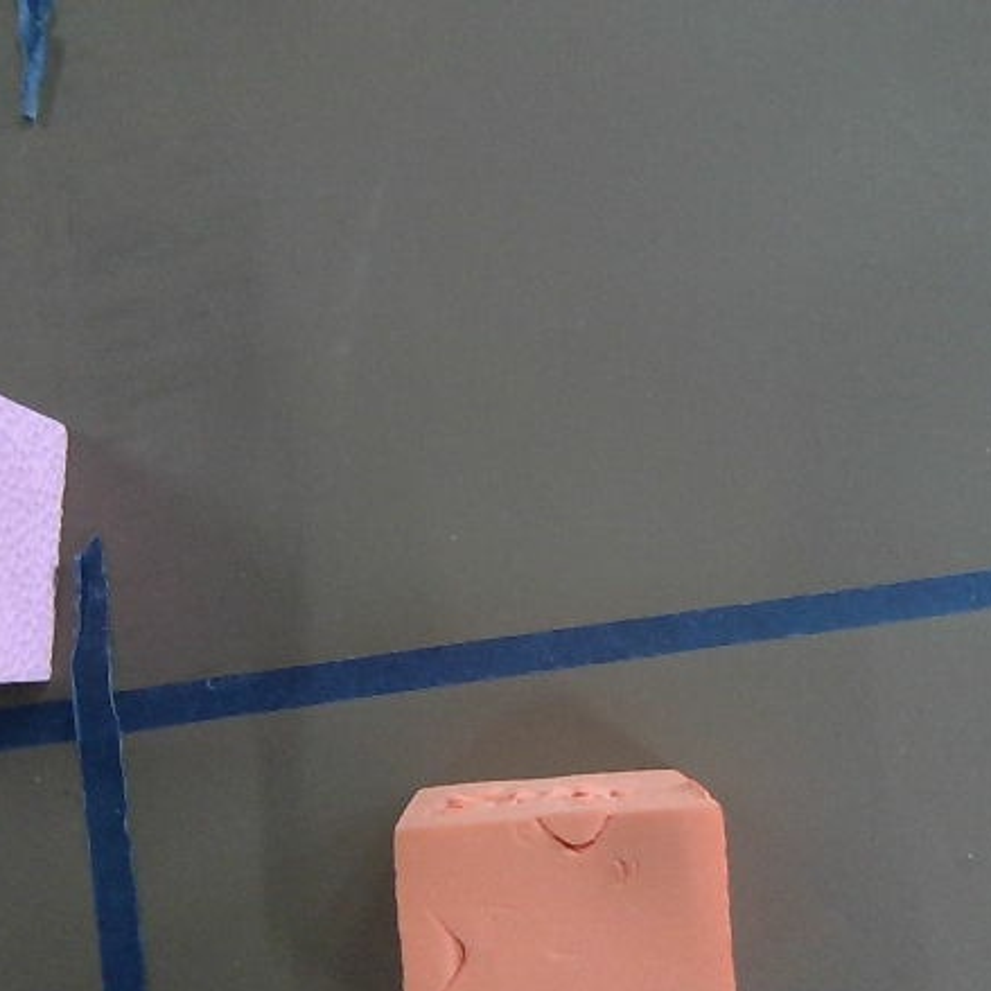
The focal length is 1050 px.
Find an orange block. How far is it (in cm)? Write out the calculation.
Pixel: (558, 901)
Edges: (403, 946), (727, 924)
Span in pixels = sqrt((727 - 403)^2 + (946 - 924)^2) = 325 px
Physical span ≈ 5.9 cm
Depth = focal length * physical span / span in pixels = 1050 * 5.9 / 325 = 19.1 cm
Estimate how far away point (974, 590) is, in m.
0.261
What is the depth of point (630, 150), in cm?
26.5
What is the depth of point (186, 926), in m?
0.237
